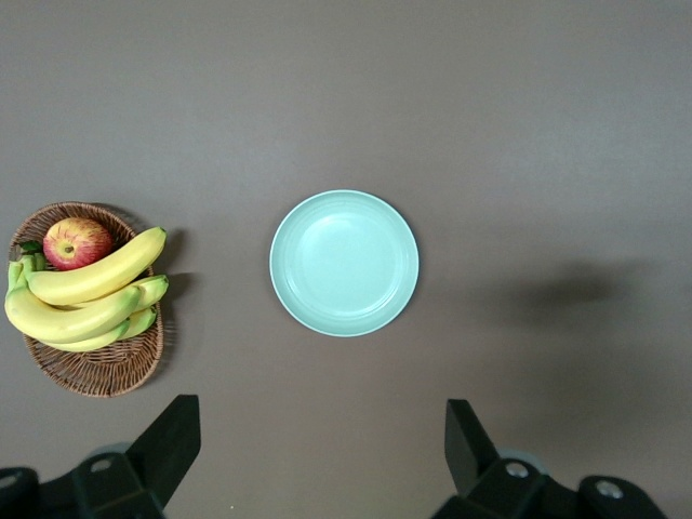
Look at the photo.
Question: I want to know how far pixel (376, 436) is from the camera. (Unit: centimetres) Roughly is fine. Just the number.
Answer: 63

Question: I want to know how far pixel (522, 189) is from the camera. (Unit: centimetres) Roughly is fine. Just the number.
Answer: 56

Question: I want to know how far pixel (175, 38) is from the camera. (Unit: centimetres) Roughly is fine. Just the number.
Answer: 54

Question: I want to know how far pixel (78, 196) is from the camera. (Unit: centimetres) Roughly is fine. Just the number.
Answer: 58

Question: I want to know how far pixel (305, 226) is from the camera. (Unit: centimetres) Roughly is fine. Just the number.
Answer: 57

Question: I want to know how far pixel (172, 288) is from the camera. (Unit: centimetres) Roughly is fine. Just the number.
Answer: 60

